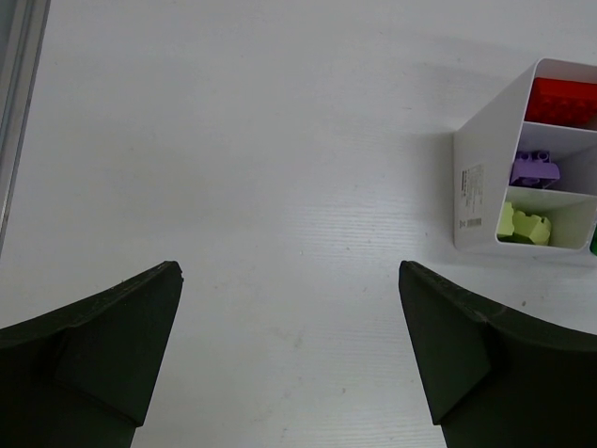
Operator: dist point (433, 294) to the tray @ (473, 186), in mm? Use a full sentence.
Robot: The straight-line distance between point (433, 294) and the tray @ (473, 186) is 300 mm.
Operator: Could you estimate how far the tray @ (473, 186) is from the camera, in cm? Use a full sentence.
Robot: The camera is separated from the tray @ (473, 186) by 37.0 cm.
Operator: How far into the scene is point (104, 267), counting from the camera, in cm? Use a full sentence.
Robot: The distance between the lens and point (104, 267) is 34.7 cm.
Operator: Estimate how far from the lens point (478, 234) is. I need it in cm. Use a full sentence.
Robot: The camera sees point (478, 234) at a depth of 35.6 cm.
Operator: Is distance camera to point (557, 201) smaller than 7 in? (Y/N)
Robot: N
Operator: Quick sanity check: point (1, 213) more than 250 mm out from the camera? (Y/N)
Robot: Y
